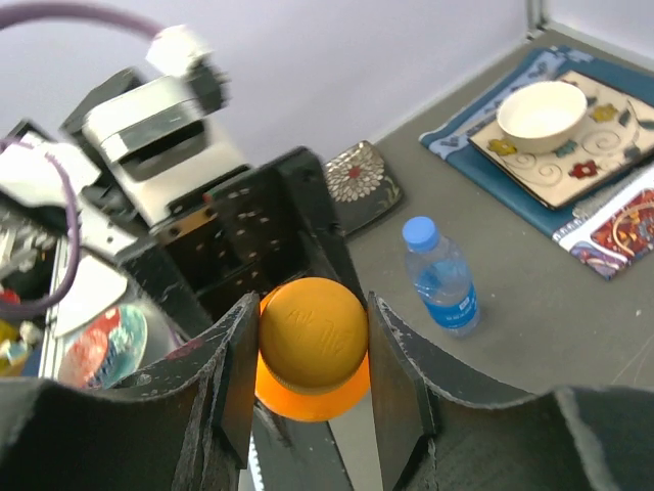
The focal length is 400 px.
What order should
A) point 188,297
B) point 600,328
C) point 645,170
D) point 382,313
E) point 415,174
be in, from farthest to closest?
1. point 415,174
2. point 645,170
3. point 600,328
4. point 188,297
5. point 382,313

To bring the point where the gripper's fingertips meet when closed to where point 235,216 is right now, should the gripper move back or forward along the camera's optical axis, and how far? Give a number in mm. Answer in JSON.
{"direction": "forward", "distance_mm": 60}

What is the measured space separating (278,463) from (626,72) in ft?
2.648

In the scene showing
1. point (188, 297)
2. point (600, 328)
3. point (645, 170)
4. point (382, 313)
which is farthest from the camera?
point (645, 170)

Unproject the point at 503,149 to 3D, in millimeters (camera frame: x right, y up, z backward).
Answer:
(287, 161, -648)

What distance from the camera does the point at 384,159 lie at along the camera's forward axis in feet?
2.537

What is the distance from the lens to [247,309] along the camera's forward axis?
12.4 centimetres

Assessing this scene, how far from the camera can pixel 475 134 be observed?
0.696 m

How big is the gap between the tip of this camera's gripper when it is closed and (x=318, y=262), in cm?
7.7

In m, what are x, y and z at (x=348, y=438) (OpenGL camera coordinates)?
(0.030, -0.253, -0.532)

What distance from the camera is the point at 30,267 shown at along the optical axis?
1233 mm

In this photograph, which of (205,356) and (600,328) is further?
(600,328)

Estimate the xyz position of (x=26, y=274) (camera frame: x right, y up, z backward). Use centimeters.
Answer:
(-94.1, -8.0, -123.8)

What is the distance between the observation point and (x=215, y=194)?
0.650 ft

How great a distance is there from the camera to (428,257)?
404 millimetres

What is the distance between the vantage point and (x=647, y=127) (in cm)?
56.3

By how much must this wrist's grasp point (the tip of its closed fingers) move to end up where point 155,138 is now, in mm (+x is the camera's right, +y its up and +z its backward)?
(-64, 64, -10)

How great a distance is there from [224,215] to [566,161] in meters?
0.577

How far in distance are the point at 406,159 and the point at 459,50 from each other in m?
0.277

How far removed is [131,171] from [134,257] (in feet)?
0.128

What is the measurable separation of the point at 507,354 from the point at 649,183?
0.995 ft

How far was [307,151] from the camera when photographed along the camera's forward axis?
0.210m

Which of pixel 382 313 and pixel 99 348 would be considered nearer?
pixel 382 313

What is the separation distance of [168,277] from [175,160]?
0.186 feet

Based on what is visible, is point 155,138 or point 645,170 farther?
point 645,170

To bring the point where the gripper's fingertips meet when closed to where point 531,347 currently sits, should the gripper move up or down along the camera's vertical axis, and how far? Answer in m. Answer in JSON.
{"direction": "down", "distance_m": 0.102}

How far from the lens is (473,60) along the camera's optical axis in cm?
84.5
